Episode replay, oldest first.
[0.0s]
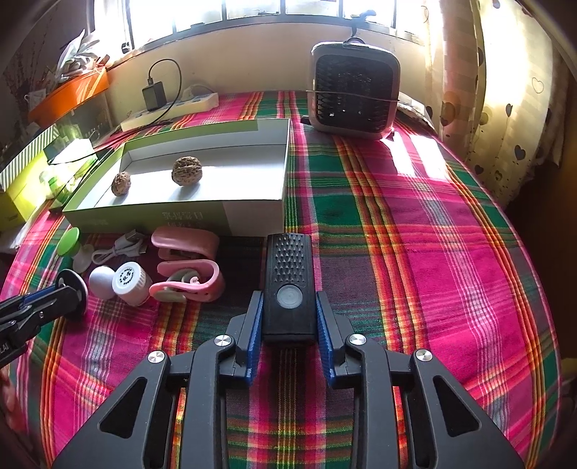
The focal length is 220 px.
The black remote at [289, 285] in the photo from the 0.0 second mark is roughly 2.6 centimetres across.
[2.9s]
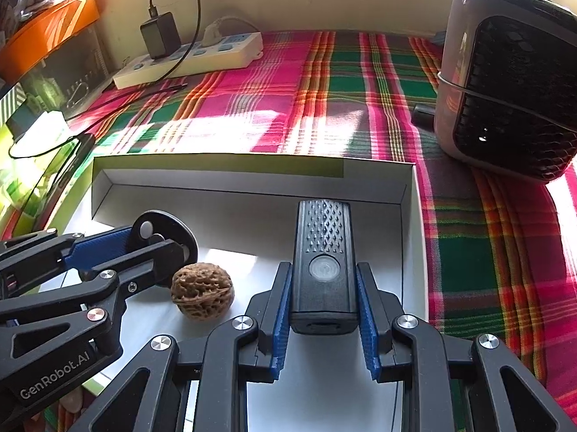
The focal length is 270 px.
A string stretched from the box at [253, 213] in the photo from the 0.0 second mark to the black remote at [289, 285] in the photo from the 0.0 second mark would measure 5.5 centimetres.
